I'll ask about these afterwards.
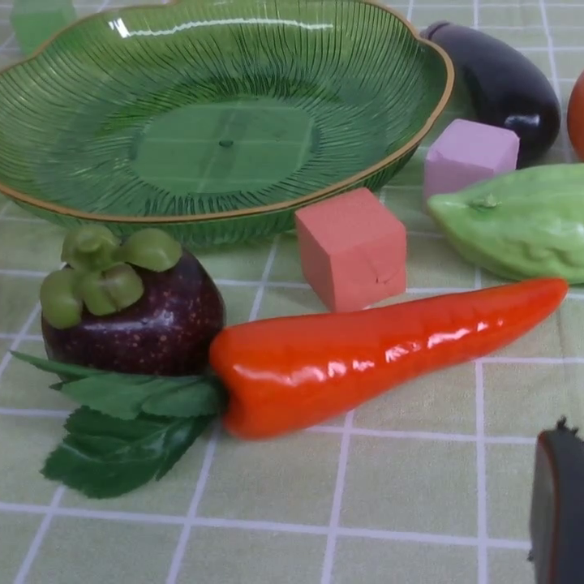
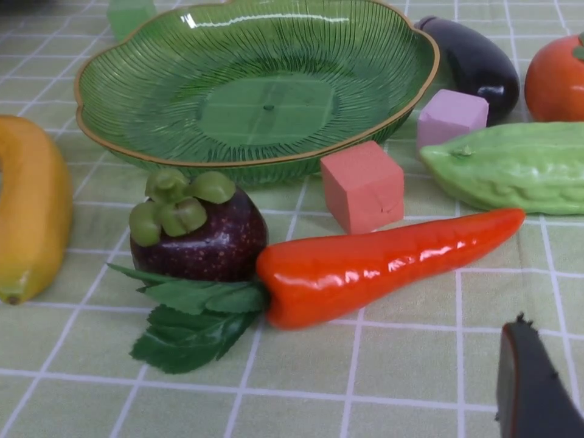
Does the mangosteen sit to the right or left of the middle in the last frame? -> left
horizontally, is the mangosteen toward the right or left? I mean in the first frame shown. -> left
